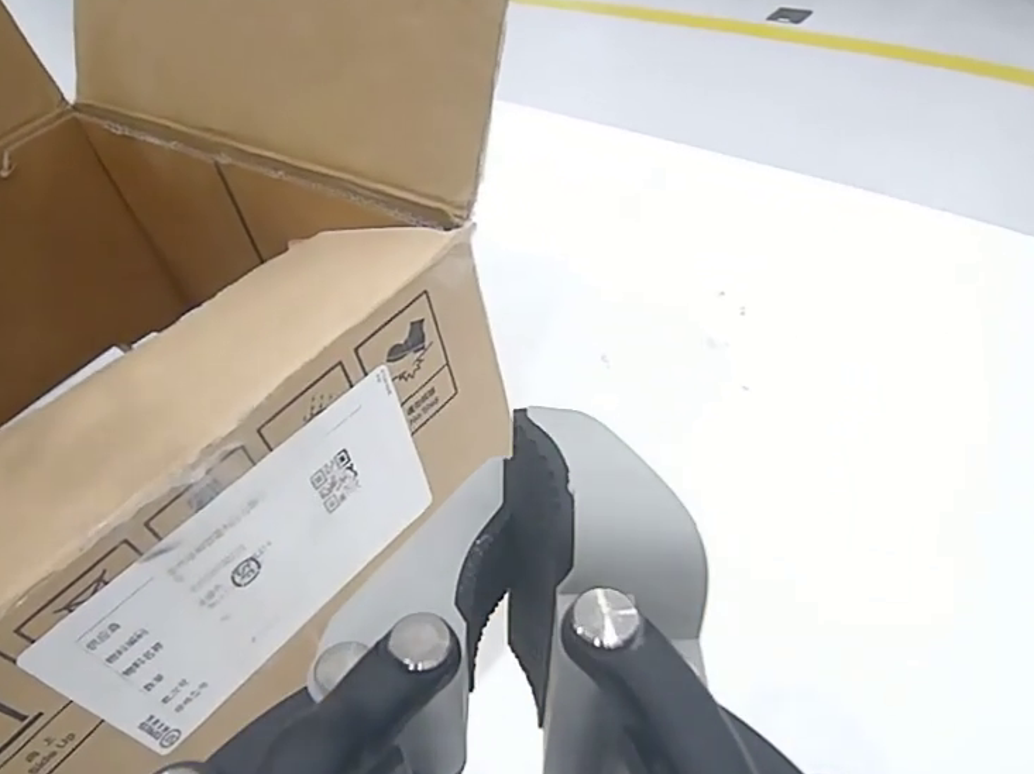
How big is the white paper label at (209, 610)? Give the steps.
Actual span ~ 12.5 cm
Endpoints: (88, 708), (412, 446)
Apparent span = sqrt((412 - 88)**2 + (708 - 446)**2) = 417 px
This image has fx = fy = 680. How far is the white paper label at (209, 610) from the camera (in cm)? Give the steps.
Depth = focal length * actual span / apparent span = 680 * 12.5 / 417 = 20.4 cm
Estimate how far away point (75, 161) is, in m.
0.381
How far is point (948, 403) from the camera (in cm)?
34.4
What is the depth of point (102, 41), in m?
0.335
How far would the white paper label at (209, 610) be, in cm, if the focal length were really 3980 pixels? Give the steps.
Depth = focal length * actual span / apparent span = 3980 * 12.5 / 417 = 119.3 cm
